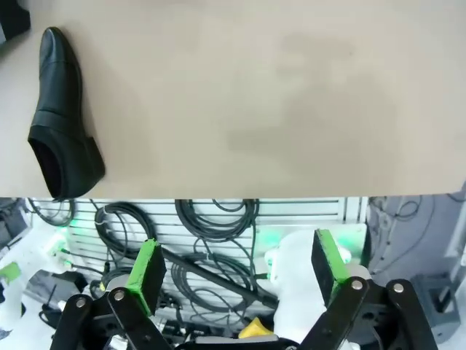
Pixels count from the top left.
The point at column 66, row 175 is 79 mm above the table.
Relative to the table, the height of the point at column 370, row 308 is 248 mm.
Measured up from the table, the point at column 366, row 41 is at 0 mm.
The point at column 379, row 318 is 249 mm above the table.
